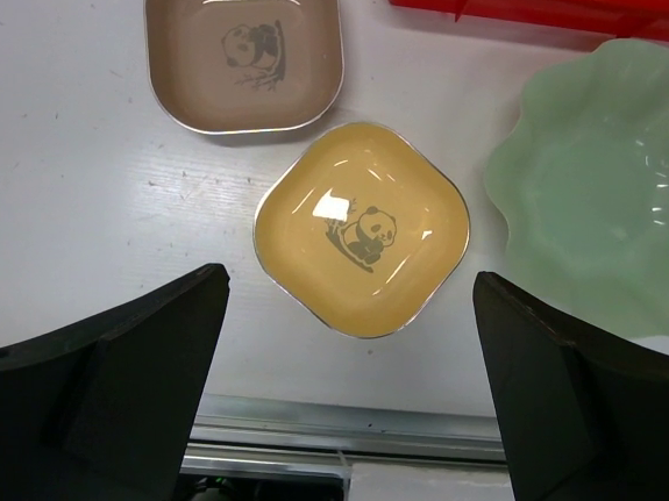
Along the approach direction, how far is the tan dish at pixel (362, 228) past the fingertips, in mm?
153 mm.
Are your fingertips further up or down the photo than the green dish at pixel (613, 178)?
Down.
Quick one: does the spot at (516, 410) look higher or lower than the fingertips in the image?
Lower.
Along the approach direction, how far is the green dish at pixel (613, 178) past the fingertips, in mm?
203 mm.
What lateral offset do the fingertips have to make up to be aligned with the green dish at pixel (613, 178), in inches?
Right by 8.6 in.
